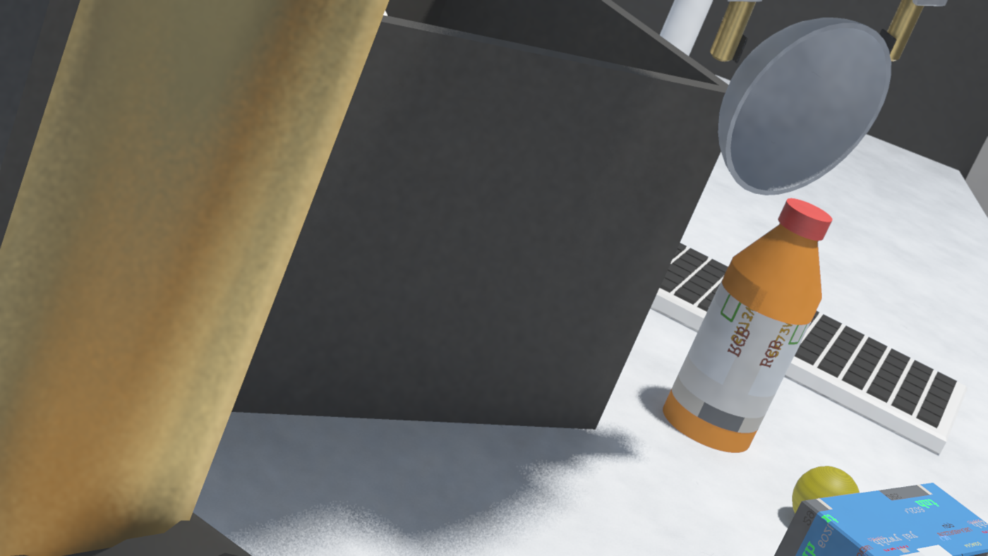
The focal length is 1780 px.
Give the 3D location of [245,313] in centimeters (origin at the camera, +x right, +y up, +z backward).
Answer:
(-7.1, -1.0, -50.5)

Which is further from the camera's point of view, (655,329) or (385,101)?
(655,329)

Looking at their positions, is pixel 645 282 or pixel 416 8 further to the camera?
pixel 416 8

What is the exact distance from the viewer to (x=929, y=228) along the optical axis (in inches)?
70.30

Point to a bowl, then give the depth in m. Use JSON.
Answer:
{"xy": [802, 104], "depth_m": 0.972}

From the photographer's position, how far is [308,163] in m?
0.493

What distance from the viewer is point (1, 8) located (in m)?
0.799

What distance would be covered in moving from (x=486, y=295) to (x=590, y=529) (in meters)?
0.137

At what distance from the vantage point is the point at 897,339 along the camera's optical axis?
4.686 ft

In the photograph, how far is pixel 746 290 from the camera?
1.069m

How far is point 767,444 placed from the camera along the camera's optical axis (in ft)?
3.732

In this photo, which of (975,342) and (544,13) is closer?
(544,13)

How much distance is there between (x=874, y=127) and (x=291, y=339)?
129.4 centimetres

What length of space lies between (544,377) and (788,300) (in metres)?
0.160

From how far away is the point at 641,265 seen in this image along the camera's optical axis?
101.1 centimetres

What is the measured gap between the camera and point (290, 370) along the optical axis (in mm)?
922

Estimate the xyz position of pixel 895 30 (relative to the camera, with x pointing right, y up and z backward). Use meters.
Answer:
(0.214, 0.132, -0.952)

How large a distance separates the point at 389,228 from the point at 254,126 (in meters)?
0.435
